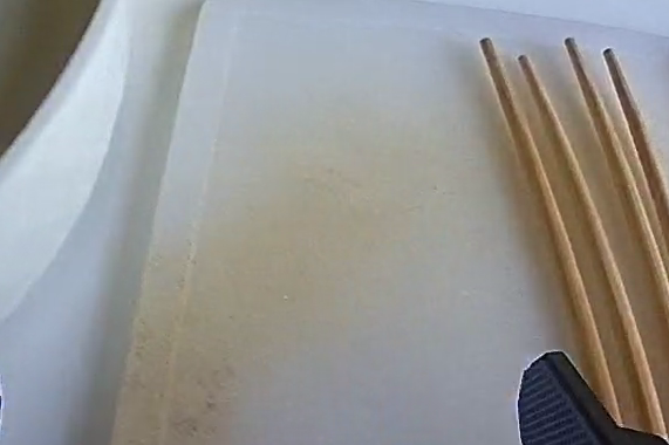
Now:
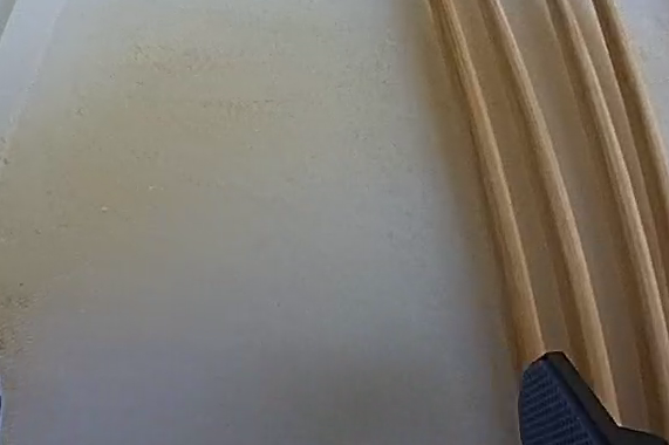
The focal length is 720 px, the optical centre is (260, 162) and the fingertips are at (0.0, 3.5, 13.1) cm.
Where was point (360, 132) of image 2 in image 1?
[468, 232]
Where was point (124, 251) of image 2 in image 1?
[303, 330]
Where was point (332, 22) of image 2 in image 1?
[433, 142]
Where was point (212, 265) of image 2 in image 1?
[368, 339]
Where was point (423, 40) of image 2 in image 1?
[506, 154]
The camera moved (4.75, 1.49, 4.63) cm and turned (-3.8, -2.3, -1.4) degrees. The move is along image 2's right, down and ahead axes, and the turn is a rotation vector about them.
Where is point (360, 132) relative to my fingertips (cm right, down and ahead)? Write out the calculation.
Same point in image 1: (468, 232)
Lens distortion: small
With the camera's turn undone = (468, 232) rotated by (3.8, 2.3, 1.4) degrees = (497, 190)
Shift in x = 497 - 360 = 137 px
Pixels from centre = 497 - 260 = 237 px
Depth = (focal length * move right - pixels from centre * move ahead) / shift = (720 * 4.75 - 237 * 4.63) / 137 = (3420 - 1097.31) / 137 = 2322.69 / 137 = 17.0 cm
Right of the camera = (x - centre x) * depth / focal length = (360 - 260) * 17.0 / 720 = 2.4 cm
Down from the camera = (y - centre y) * depth / focal length = (132 - 162) * 17.0 / 720 = -0.7 cm
From the fingertips = (right, down, depth) - fingertips = (2.4, -0.7, 17.0) - (0.0, 3.5, 13.1) = (2.4, -4.2, 3.9) cm
Between the fingers? no
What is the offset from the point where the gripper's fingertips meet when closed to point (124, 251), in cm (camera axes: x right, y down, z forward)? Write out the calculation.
Same point in image 1: (303, 330)
Lens distortion: small
With the camera's turn undone = (303, 330) rotated by (3.8, 2.3, 1.4) degrees = (328, 282)
Shift in x = 328 - 124 = 204 px
Pixels from centre = 328 - 260 = 68 px
Depth = (focal length * move right - pixels from centre * move ahead) / shift = (720 * 4.75 - 68 * 4.63) / 204 = (3420 - 314.84) / 204 = 3105.16 / 204 = 15.2 cm
Right of the camera = (x - centre x) * depth / focal length = (124 - 260) * 15.2 / 720 = -2.9 cm
Down from the camera = (y - centre y) * depth / focal length = (251 - 162) * 15.2 / 720 = 1.9 cm
From the fingertips = (right, down, depth) - fingertips = (-2.9, 1.9, 15.2) - (0.0, 3.5, 13.1) = (-2.9, -1.6, 2.1) cm
Between the fingers? no
